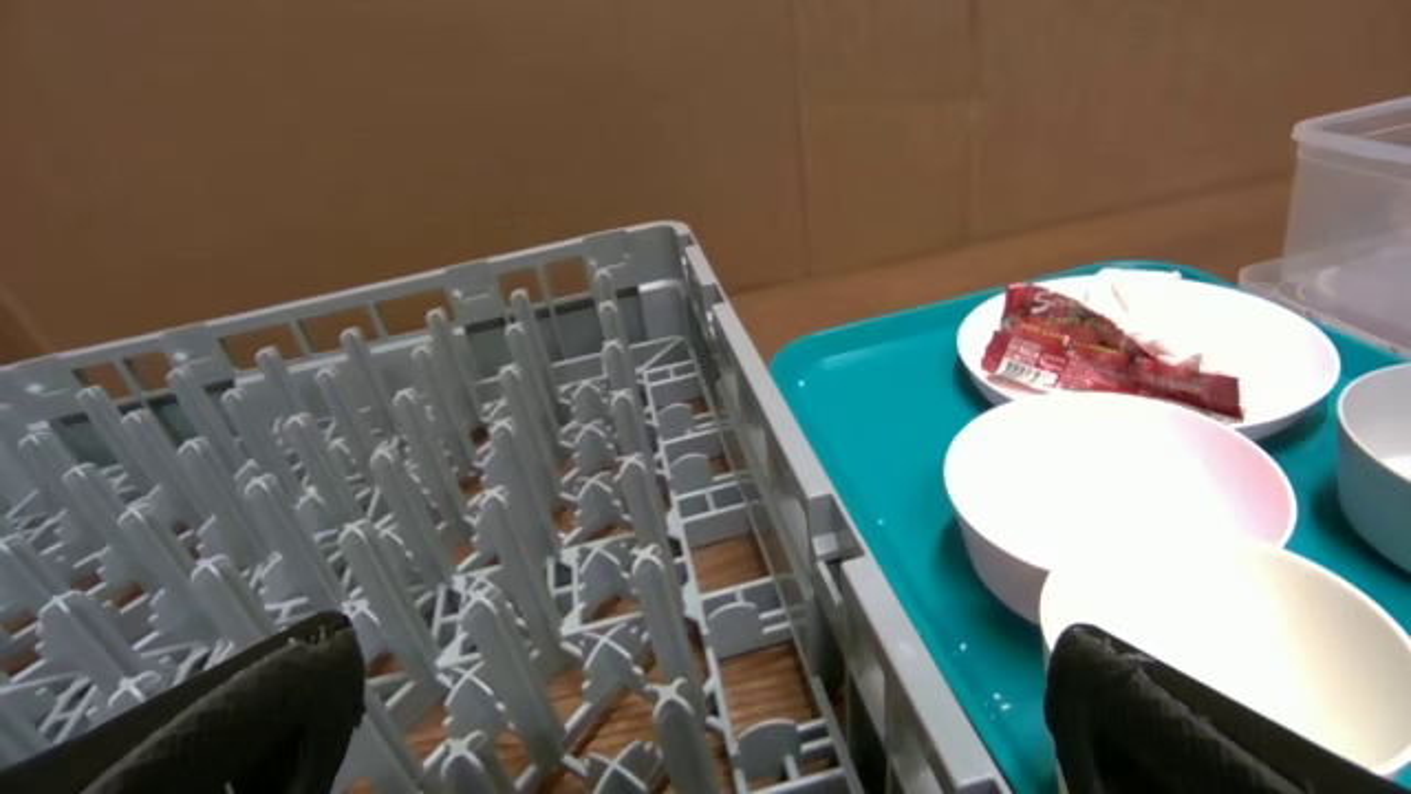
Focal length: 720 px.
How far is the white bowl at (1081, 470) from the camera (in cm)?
29.1
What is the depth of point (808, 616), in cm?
24.5
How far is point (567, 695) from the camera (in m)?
0.283
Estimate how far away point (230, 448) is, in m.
0.453
